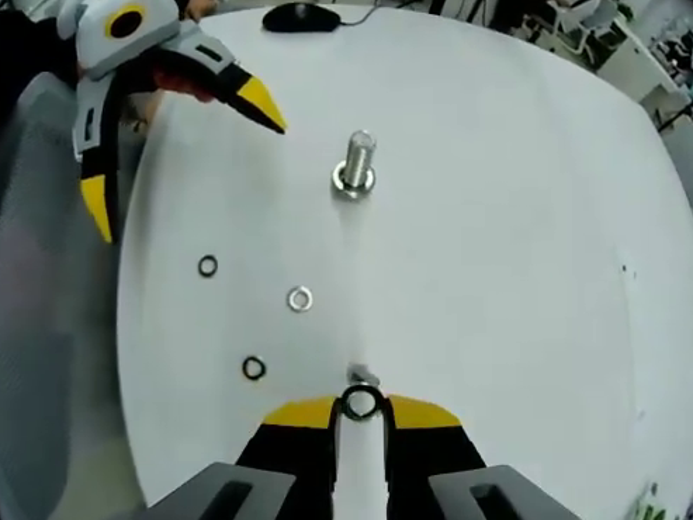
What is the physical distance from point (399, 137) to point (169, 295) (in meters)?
0.260

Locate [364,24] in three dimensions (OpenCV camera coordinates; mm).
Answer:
(27, -355, 345)

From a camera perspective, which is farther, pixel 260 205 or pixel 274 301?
pixel 260 205

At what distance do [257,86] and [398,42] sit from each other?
276 mm

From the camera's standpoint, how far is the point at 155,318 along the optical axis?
0.683 feet

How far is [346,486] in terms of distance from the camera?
184 millimetres

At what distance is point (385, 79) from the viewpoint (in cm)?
30.6

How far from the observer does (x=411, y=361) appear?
0.219m

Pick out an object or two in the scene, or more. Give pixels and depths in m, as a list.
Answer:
- held washer (361,404): 0.204 m

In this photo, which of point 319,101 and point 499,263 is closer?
point 499,263

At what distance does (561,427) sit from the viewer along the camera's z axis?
0.684 ft

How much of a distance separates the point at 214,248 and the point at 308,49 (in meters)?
0.281

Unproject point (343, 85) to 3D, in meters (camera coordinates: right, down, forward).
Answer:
(-0.003, -0.198, 0.296)

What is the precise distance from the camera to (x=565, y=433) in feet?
0.679

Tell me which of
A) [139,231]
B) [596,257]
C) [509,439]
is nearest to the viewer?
[509,439]

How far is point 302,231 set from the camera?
241 millimetres

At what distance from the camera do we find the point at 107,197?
0.149 m

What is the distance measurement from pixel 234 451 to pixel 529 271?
1.006 ft
